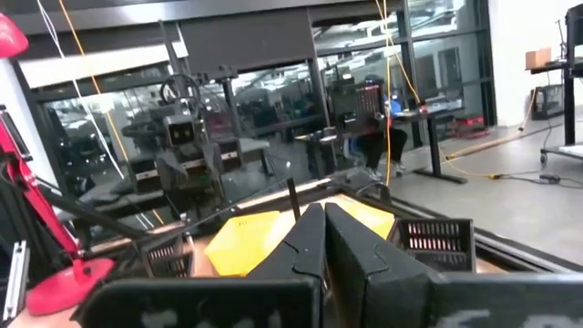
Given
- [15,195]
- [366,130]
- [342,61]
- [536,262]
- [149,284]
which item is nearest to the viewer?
[149,284]

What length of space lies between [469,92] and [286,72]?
3.384 meters

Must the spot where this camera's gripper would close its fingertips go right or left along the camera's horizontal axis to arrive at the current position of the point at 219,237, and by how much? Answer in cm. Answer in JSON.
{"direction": "left", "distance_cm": 16.3}

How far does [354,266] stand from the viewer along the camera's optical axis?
0.221 feet

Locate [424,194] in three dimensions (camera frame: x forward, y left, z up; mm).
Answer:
(3183, -1372, -309)

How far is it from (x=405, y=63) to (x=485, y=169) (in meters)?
2.185

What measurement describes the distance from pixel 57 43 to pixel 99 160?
137.6 cm

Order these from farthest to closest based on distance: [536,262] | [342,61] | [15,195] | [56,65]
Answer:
[342,61] → [56,65] → [15,195] → [536,262]

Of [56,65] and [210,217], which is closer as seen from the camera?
[210,217]

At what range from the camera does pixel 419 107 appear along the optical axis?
10.320 feet

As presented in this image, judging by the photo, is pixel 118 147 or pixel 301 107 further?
pixel 301 107

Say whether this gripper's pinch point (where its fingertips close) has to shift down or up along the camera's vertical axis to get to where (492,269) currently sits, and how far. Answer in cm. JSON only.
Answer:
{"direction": "down", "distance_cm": 12.5}

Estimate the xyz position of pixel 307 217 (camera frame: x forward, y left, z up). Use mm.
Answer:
(91, -3, -16)

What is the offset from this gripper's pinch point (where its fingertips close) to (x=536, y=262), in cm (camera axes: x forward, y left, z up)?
(26.7, -29.5, -10.6)

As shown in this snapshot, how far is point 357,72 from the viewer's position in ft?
14.957

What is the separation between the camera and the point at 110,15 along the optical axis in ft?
10.990

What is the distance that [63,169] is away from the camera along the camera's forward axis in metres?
3.525

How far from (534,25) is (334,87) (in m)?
4.271

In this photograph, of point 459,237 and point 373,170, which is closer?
point 459,237

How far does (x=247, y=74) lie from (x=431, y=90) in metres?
3.097

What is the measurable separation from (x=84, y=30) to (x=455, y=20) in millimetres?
5388

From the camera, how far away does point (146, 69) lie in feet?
11.925

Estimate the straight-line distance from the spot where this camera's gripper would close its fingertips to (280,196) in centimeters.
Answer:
83.6

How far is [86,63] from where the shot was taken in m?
3.430

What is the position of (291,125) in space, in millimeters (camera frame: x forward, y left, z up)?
(4270, 78, 582)

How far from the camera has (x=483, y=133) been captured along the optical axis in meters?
5.136

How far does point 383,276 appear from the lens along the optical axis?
5.7 centimetres
